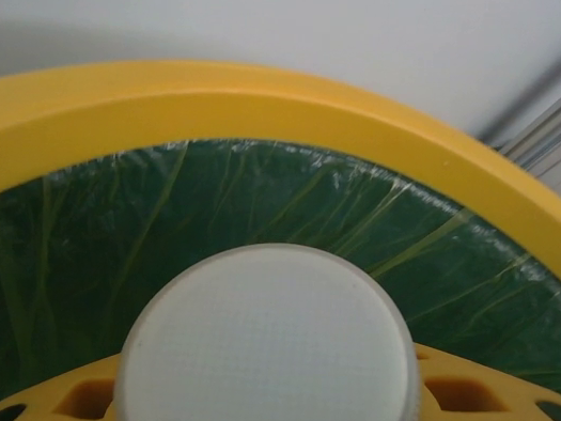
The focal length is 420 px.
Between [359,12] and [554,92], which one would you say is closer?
[359,12]

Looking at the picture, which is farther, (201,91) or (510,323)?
(510,323)

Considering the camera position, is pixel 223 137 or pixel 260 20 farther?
pixel 260 20

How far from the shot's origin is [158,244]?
0.137m

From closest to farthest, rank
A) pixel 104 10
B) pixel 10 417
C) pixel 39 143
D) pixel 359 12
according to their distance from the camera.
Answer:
pixel 10 417 < pixel 39 143 < pixel 104 10 < pixel 359 12

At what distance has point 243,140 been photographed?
124 mm

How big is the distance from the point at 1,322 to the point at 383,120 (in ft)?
0.405

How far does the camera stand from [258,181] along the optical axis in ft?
0.450

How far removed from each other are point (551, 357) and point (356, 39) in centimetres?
36.4

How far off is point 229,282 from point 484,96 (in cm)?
73.6

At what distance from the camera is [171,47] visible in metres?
0.347

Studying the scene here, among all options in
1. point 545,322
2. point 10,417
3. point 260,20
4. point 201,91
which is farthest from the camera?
point 260,20

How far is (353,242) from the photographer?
16.6 centimetres

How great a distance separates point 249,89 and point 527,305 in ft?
0.425

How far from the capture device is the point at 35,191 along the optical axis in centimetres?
9.3

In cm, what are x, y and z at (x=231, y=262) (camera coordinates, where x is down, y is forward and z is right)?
(0.8, 6.6, -0.8)

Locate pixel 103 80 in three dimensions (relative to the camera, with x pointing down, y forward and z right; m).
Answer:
(-0.030, 0.095, -0.041)

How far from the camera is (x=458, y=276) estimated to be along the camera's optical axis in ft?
0.540

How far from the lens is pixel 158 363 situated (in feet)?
0.187

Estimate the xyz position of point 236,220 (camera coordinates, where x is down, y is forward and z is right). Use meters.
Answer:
(0.003, 0.147, -0.015)

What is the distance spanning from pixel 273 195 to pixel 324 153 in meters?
0.023

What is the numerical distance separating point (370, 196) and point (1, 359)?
0.125 metres

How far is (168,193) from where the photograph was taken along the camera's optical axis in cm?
12.4
